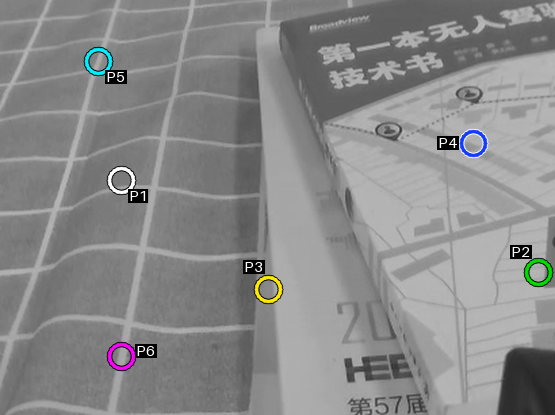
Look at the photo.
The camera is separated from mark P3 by 0.311 m.
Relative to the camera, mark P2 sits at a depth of 0.276 m.
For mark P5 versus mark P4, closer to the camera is mark P4.
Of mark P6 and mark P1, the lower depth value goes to mark P6.
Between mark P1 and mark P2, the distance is 0.190 m.
